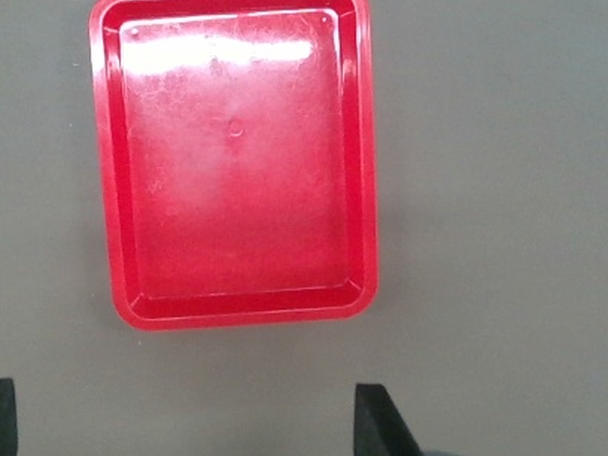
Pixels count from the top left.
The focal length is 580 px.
Determine the axial distance between the fingertips and the plain red tray at x=233, y=85. [centimeters] Answer: 42.8
From the wrist camera's point of view, how high or low is the plain red tray at x=233, y=85 relative to the gripper's aim? [centimeters] Use signs: + is down. Answer: -11.1
What direction, left or right, puts the gripper in line with the plain red tray at x=233, y=85? Answer: right
